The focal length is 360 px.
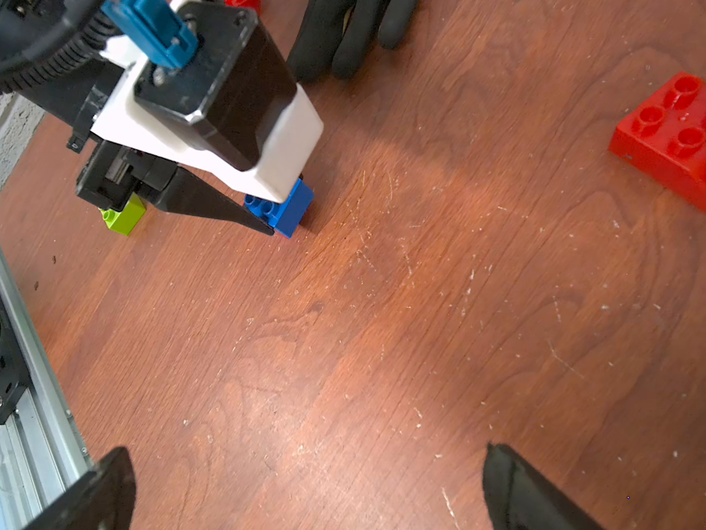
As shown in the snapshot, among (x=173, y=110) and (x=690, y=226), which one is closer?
(x=173, y=110)

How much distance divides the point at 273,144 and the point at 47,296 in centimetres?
38.4

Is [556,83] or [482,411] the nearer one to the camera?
[482,411]

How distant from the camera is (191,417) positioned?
243 mm

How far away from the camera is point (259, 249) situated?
0.255 m

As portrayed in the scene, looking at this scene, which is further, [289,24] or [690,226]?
[289,24]

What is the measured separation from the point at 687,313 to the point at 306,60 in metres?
0.249

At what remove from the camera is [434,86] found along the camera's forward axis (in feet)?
0.764

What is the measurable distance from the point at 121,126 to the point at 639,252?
216 mm

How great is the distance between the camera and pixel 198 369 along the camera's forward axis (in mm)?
250

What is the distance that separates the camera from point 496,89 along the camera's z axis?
0.217 metres

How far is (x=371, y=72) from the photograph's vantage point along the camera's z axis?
0.254 metres

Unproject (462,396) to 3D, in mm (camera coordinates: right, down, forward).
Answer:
(52, 60, 185)

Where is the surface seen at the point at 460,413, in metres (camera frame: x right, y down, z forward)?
(0.051, 0.067, 0.183)

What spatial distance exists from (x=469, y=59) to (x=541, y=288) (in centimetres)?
13.6

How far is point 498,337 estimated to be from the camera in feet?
0.609

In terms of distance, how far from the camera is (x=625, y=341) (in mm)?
168
